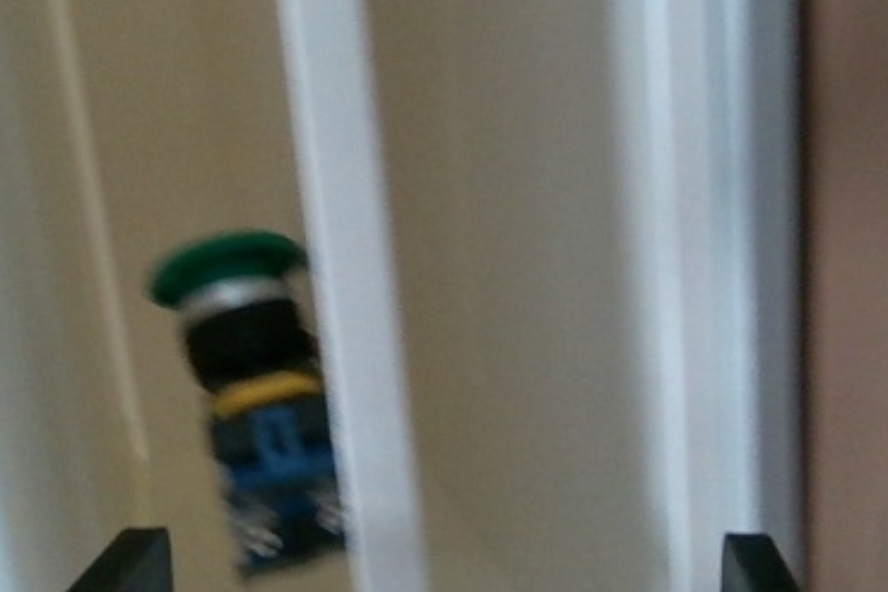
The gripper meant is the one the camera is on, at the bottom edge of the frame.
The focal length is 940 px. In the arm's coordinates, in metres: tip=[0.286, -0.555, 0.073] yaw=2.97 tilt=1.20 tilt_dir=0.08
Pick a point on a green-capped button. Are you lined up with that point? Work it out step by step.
Green-capped button: at (227, 256)
Where the gripper would land if lowered straight down: (795, 486)
Error right in the picture ≈ -0.089 m
Error up in the picture ≈ 0.036 m
Picture right, in the arm's axes = (cos(yaw), sin(yaw)) = (cos(2.97), sin(2.97)) = (-0.985, 0.171)
Picture up, in the arm's axes = (-sin(yaw), cos(yaw)) = (-0.171, -0.985)
Move = error right * picture right + error up * picture up = -0.089 * (-0.985, 0.171) + 0.036 * (-0.171, -0.985) = (0.082, -0.051) m
New position = tip + move = (0.286, -0.555) + (0.082, -0.051) = (0.368, -0.606) m
Length of the move = sqrt(0.082^2 + (-0.051)^2) = 0.097 m
Lined up (within 0.02 m)? 0.097 >= 0.02, so no
